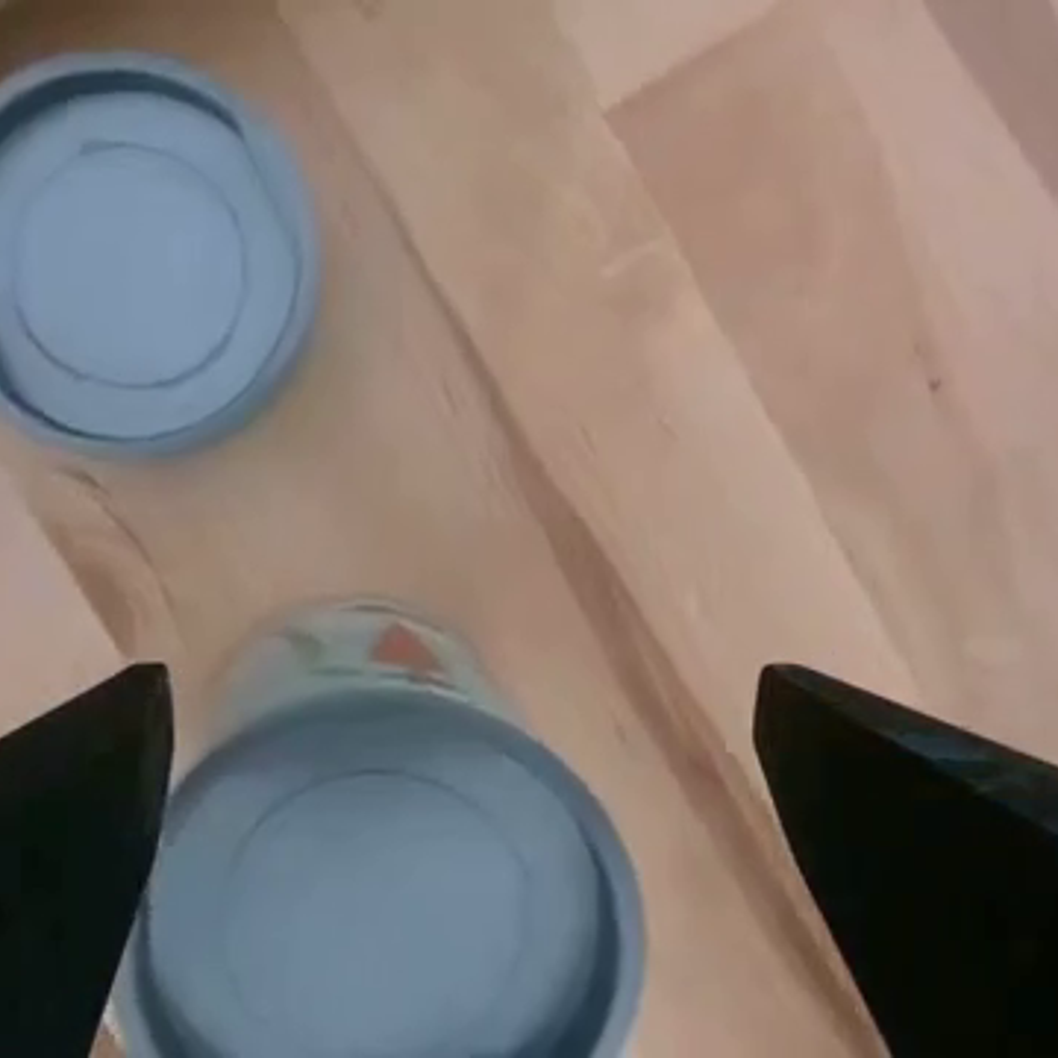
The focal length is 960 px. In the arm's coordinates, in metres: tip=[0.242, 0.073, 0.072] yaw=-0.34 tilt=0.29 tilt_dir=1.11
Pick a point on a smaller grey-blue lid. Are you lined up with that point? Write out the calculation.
Smaller grey-blue lid: at (119, 233)
Where the gripper would land: (438, 613)
Gap right in the image: about -0.054 m
Gap up in the image: about 0.065 m
Image right, in the arm's axes = (cos(yaw), sin(yaw)) = (cos(-0.34), sin(-0.34)) = (0.943, -0.333)
Image up, in the arm's axes = (-sin(yaw), cos(yaw)) = (0.333, 0.943)
Move = gap right * image right + gap up * image up = -0.054 * (0.943, -0.333) + 0.065 * (0.333, 0.943) = (-0.029, 0.079) m
New position = tip + move = (0.242, 0.073) + (-0.029, 0.079) = (0.213, 0.152) m
Length of the move = sqrt((-0.029)^2 + 0.079^2) = 0.084 m
Lined up (within 0.02 m)? 0.084 >= 0.02, so no
